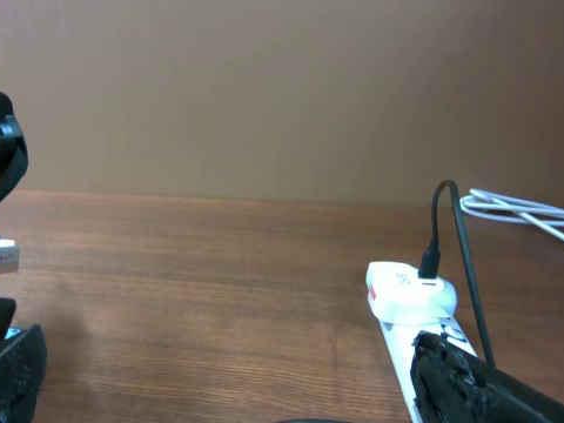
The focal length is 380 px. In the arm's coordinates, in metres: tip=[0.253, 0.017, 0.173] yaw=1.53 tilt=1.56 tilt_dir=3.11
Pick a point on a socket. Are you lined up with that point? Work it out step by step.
Socket: pixel (410, 299)
Where the gripper would land, going straight down: below the picture
Offset right in the picture: about 0.153 m
Offset up in the picture: about 0.191 m
Picture right, in the arm's axes = (cos(yaw), sin(yaw)) = (cos(1.53), sin(1.53)) = (0.041, 0.999)
Picture up, in the arm's axes = (-sin(yaw), cos(yaw)) = (-0.999, 0.041)
Move = offset right * picture right + offset up * picture up = 0.153 * (0.041, 0.999) + 0.191 * (-0.999, 0.041) = (-0.185, 0.161) m
Goal = tip + move = (0.253, 0.017) + (-0.185, 0.161) = (0.068, 0.178) m
Distance to move = sqrt((-0.185)^2 + 0.161^2) = 0.245 m
Lined up (within 0.02 m)? 0.245 >= 0.02, so no
